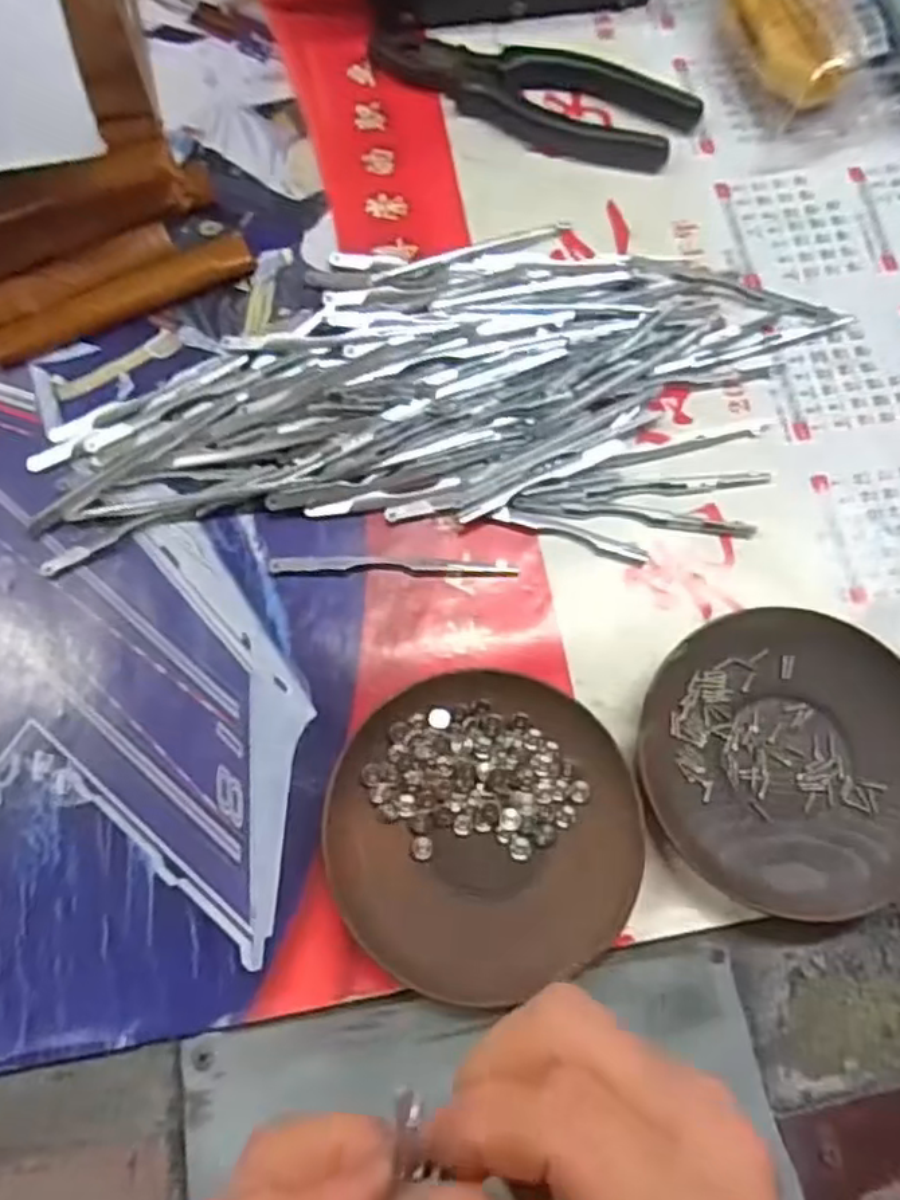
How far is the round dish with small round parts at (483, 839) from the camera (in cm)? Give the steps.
Edges: (483, 669), (483, 1009)
True span across the view ≈ 12.8 cm
Apparent span = 1009 - 669 = 340 px
Focal length ≈ 840 px
Depth = focal length × true span / apparent span = 840 × 12.8 / 340 = 31.6 cm
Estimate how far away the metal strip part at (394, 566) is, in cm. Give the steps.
Edges: (268, 566), (517, 568)
True span across the view ≈ 10.5 cm
Apparent span = √((517 - 268)² + (568 - 566)²) = 249 px
Depth = focal length × true span / apparent span = 840 × 10.5 / 249 = 35.4 cm
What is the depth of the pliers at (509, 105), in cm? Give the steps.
Edges: (368, 50), (694, 130)
True span across the view ≈ 16.8 cm
Apparent span = √((694 - 368)² + (130 - 50)²) = 336 px
Depth = focal length × true span / apparent span = 840 × 16.8 / 336 = 42.0 cm
